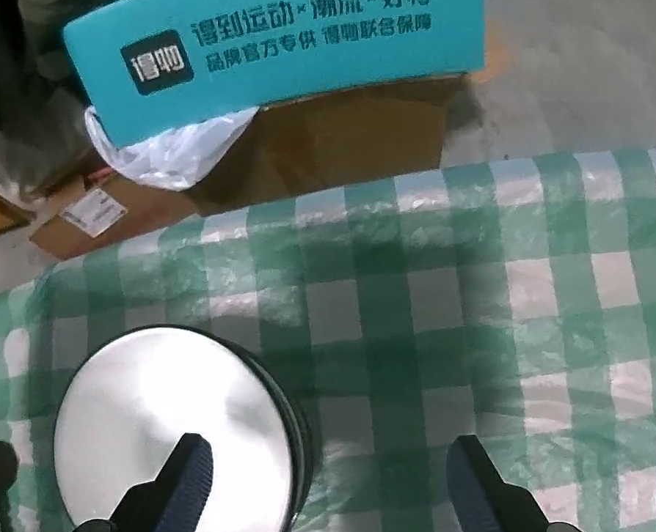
Operator: Is the tablecloth near 643,370 more distant from the camera than 5 inches?
Robot: Yes
Operator: please estimate depth for pixel 640,426
I need it in inches. A rough figure will do.
Robot: About 8 inches
Operator: How far off is pixel 223,322 from whoever took this picture, in inches? A rough figure will do.
Robot: About 10 inches
Operator: Checking: how far is the tablecloth near 643,370 from pixel 223,322, in inches? A rough figure will do.
Robot: About 10 inches
Operator: Compute the depth of pixel 476,523 in camera coordinates. I need it in inches. A rough figure will do.
Robot: About 3 inches
Operator: the depth at pixel 52,344, in inches? A rough figure will do.
Robot: About 10 inches
Operator: I need to know which is nearer the camera, pixel 50,277 or pixel 558,393.
Robot: Pixel 558,393
Operator: the depth at pixel 475,188, in inches? A rough figure will do.
Robot: About 10 inches
